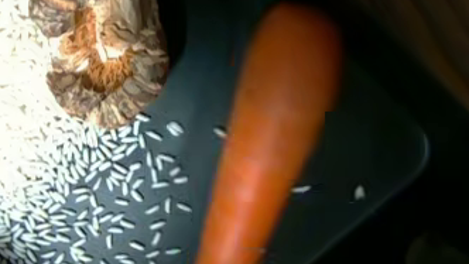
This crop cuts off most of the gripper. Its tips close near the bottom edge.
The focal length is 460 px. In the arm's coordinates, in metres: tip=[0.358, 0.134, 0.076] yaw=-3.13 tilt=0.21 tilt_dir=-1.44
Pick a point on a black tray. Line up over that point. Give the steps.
Black tray: at (397, 117)
Spot straight below the gripper: (195, 127)
Offset right in the picture ≈ 0.077 m
Offset up in the picture ≈ 0.006 m
Picture right, in the arm's axes = (cos(yaw), sin(yaw)) = (cos(-3.13), sin(-3.13)) = (-1.000, -0.012)
Picture up, in the arm's axes = (-sin(yaw), cos(yaw)) = (0.012, -1.000)
Move = offset right × picture right + offset up × picture up = 0.077 × (-1.000, -0.012) + 0.006 × (0.012, -1.000) = (-0.077, -0.007) m
New position = tip + move = (0.358, 0.134) + (-0.077, -0.007) = (0.281, 0.127) m
Distance to move = √((-0.077)² + (-0.007)²) = 0.077 m
Lined up to begin with (within 0.02 m)? 0.077 ≥ 0.02, so no
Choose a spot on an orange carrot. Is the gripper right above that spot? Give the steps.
Orange carrot: at (288, 88)
Spot straight below the gripper: (195, 127)
Offset right in the picture ≈ 0.028 m
Offset up in the picture ≈ 0.025 m
Picture right, in the arm's axes = (cos(yaw), sin(yaw)) = (cos(-3.13), sin(-3.13)) = (-1.000, -0.012)
Picture up, in the arm's axes = (-sin(yaw), cos(yaw)) = (0.012, -1.000)
Move = offset right × picture right + offset up × picture up = 0.028 × (-1.000, -0.012) + 0.025 × (0.012, -1.000) = (-0.028, -0.025) m
New position = tip + move = (0.358, 0.134) + (-0.028, -0.025) = (0.330, 0.109) m
Distance to move = √((-0.028)² + (-0.025)²) = 0.038 m
Lined up (within 0.02 m)? 0.038 ≥ 0.02, so no
